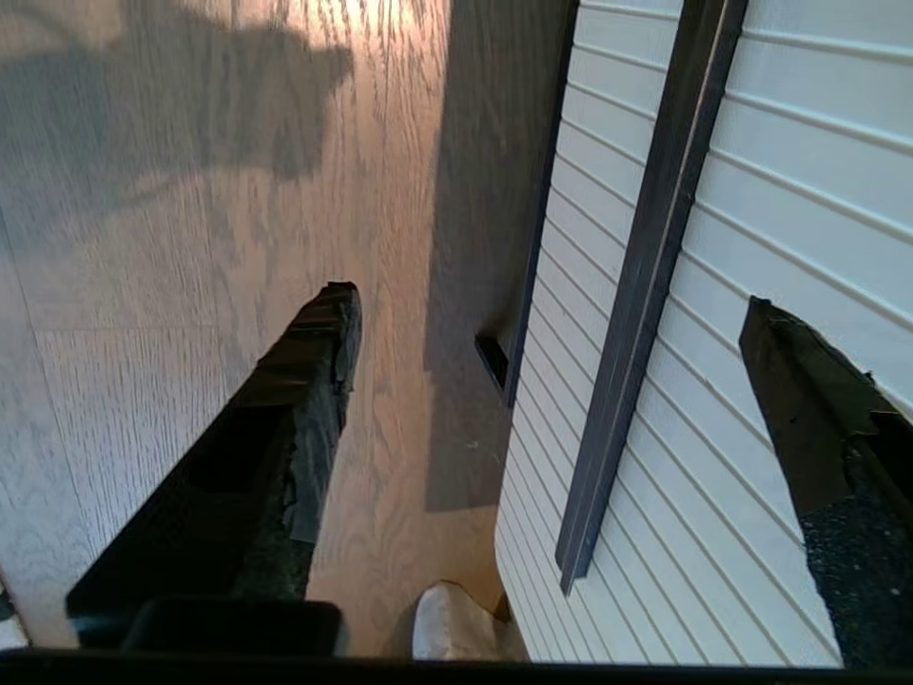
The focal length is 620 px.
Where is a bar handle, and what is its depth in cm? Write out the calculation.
Position in the image: (648, 285)
Opposite edges: (617, 287), (665, 300)
Size in pixels = √((665 − 617)² + (300 − 287)²) = 50 px
Actual size ≈ 2.4 cm
Distance = focal length × actual size ÷ size in pixels = 620 × 2.4 ÷ 50 = 29.8 cm
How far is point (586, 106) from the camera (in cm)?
35.5
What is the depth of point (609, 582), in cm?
34.6
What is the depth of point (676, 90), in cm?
24.5
